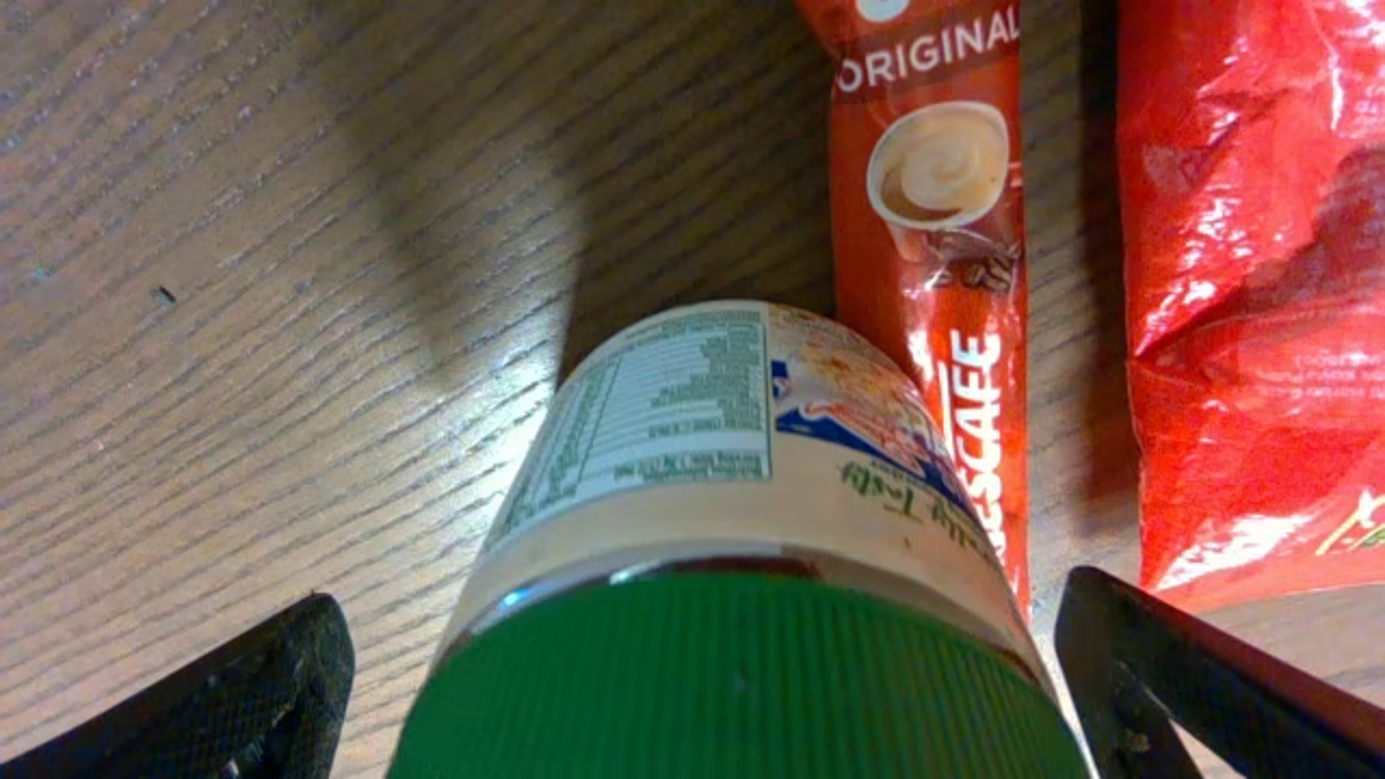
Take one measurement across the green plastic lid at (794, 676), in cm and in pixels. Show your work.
Physical span ≈ 5.2 cm
Opposite edges: (433, 676), (1020, 676)
Span in the image = 1020 - 433 = 587 px
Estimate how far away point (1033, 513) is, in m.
0.132
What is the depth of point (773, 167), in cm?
10.4
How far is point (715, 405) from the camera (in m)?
0.080
